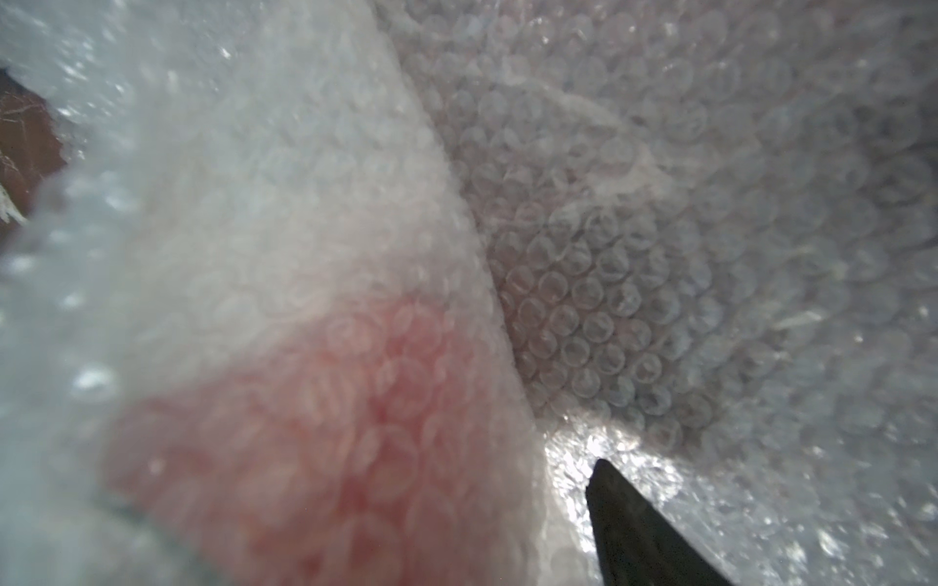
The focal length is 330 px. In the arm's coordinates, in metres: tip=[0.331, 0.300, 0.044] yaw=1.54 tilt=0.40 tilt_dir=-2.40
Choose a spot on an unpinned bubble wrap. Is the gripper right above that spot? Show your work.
Unpinned bubble wrap: at (692, 153)
Spot straight below the gripper: (486, 417)
Gap right in the picture ≈ 0.055 m
Gap up in the picture ≈ 0.085 m
Picture right, in the arm's axes = (cos(yaw), sin(yaw)) = (cos(1.54), sin(1.54)) = (0.031, 1.000)
Picture up, in the arm's axes = (-sin(yaw), cos(yaw)) = (-1.000, 0.031)
Move = gap right * picture right + gap up * picture up = 0.055 * (0.031, 1.000) + 0.085 * (-1.000, 0.031) = (-0.083, 0.058) m
New position = tip + move = (0.331, 0.300) + (-0.083, 0.058) = (0.248, 0.358) m
Length of the move = sqrt((-0.083)^2 + 0.058^2) = 0.101 m
Lined up (within 0.02 m)? 0.101 >= 0.02, so no
